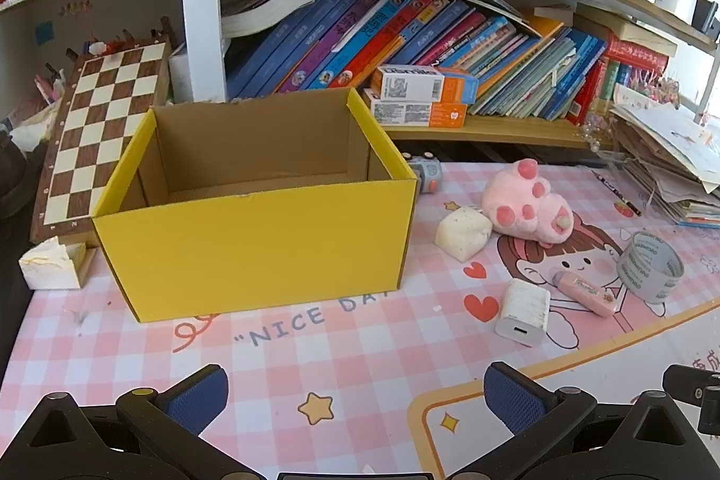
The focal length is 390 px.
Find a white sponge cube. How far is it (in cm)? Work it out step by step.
Pixel: (463, 232)
Opposite edges: (446, 216), (481, 248)
Size in the image = sqrt((481 - 446)^2 + (248 - 216)^2) = 47 px
True size: about 5.0 cm
Depth = focal length * true size / size in the image = 390 * 5.0 / 47 = 41.5 cm
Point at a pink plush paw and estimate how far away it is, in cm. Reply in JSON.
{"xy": [528, 203], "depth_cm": 38.5}
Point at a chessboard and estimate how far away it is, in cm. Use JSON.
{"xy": [103, 135], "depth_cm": 36.7}
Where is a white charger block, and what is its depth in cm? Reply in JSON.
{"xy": [524, 313], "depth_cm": 31.6}
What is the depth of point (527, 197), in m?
0.385
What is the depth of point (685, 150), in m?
0.446
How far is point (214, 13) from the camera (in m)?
0.345
